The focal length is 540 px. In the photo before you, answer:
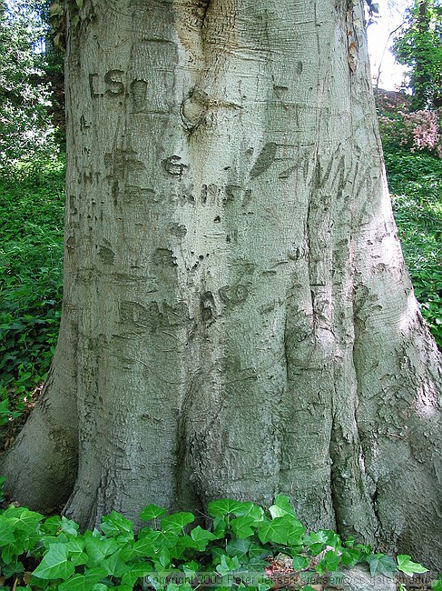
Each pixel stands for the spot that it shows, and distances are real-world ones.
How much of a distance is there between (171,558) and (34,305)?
343 centimetres

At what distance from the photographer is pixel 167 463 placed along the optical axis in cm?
229

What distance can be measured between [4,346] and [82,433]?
2.30 m

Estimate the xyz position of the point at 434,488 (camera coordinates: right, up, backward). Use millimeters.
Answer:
(971, -878, -2477)

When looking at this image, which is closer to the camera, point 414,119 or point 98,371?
point 98,371

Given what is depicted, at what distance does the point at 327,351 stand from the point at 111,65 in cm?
142

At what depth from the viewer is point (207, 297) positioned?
218 cm

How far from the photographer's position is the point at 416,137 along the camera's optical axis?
12.4 m

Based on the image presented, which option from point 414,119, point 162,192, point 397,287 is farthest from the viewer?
point 414,119

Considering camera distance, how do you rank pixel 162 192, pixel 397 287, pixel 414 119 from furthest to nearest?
1. pixel 414 119
2. pixel 397 287
3. pixel 162 192

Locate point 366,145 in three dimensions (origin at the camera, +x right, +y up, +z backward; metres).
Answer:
(0.66, 0.69, -2.49)

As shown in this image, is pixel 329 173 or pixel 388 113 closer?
pixel 329 173

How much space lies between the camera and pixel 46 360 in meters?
4.36

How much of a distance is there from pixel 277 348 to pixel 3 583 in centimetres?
140

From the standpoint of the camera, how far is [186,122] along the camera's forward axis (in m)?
2.05

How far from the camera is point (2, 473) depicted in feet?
9.48

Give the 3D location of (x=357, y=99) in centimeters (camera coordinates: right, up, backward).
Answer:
(61, 88, -244)

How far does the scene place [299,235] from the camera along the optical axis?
2.23 metres

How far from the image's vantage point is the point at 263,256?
7.16 feet

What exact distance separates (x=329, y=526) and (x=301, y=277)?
1.09 m

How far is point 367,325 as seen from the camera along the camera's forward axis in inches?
97.7

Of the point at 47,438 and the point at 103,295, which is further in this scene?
the point at 47,438

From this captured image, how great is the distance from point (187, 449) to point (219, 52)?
1580 millimetres
